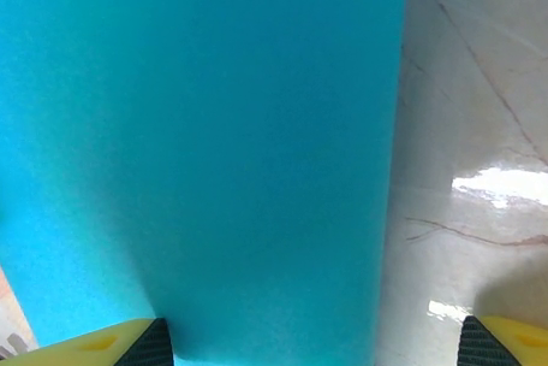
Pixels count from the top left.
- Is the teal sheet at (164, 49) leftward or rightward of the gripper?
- left
